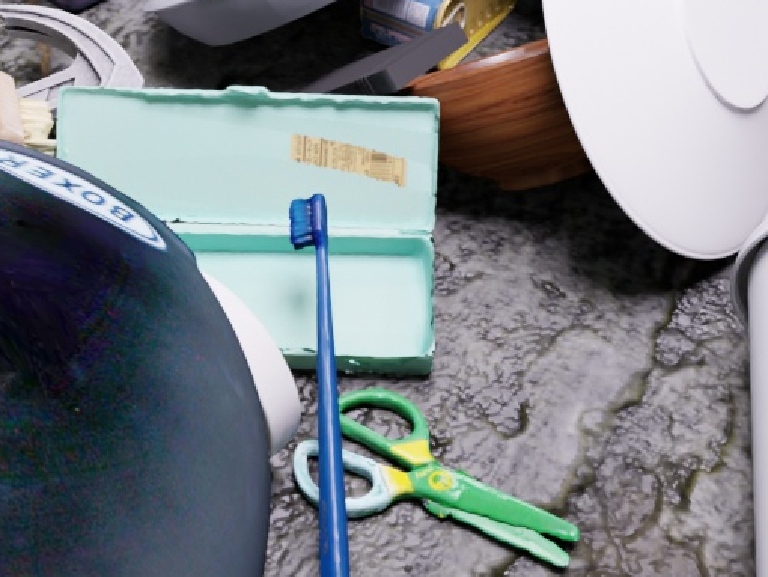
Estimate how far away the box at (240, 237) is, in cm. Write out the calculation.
Edges: (55, 153), (437, 153)
Physical span ≈ 18.2 cm
Apparent span = 437 − 55 = 382 px
Focal length ≈ 1380 px
Distance = focal length × physical span ÷ apparent span = 1380 × 18.2 ÷ 382 = 65.7 cm
